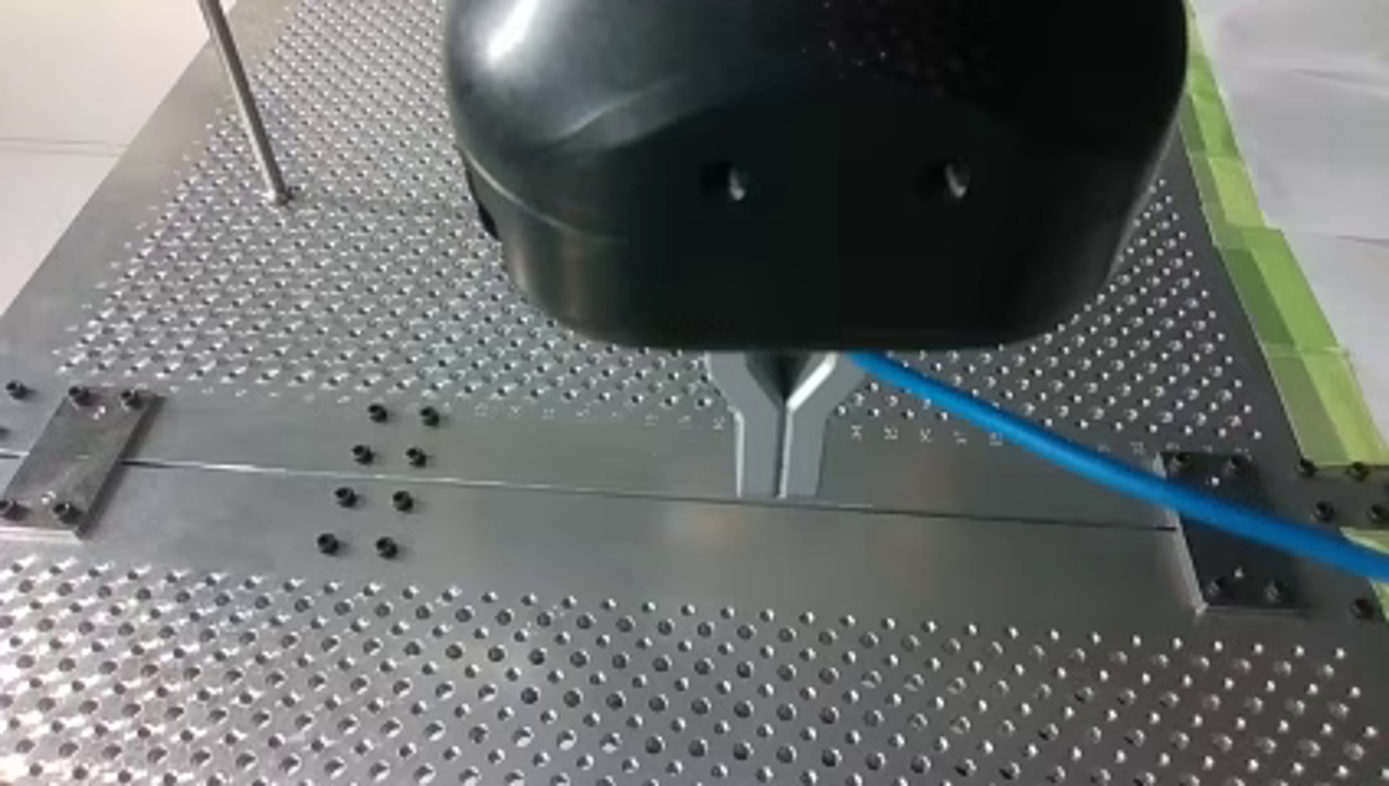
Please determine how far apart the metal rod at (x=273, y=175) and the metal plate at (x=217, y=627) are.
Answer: 13.5 in
